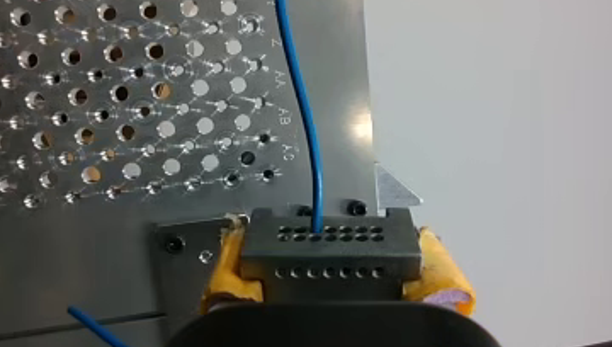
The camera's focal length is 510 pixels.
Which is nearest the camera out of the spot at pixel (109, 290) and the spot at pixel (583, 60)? The spot at pixel (109, 290), by the look of it.
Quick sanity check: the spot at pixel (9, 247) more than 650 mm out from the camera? No.
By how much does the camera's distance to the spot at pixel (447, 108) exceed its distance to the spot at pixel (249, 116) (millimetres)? Around 47 mm deeper.
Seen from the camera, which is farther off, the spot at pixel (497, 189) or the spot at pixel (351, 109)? The spot at pixel (497, 189) is deeper.
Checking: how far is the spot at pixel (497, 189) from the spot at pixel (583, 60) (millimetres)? 102 mm or so.
